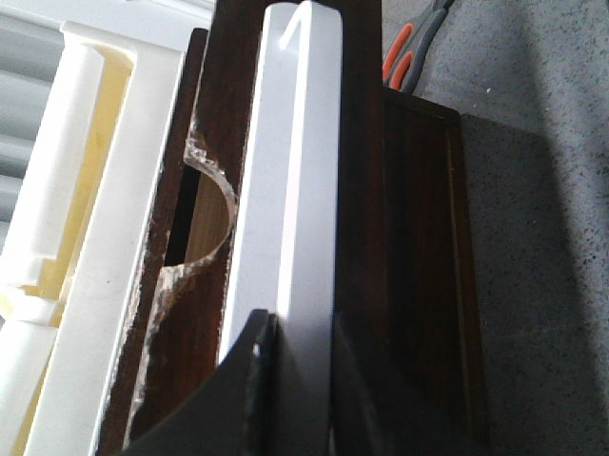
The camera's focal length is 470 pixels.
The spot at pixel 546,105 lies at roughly 284 mm from the camera.
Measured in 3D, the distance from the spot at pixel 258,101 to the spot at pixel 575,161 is 195 mm.
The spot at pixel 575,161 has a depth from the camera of 256 mm.
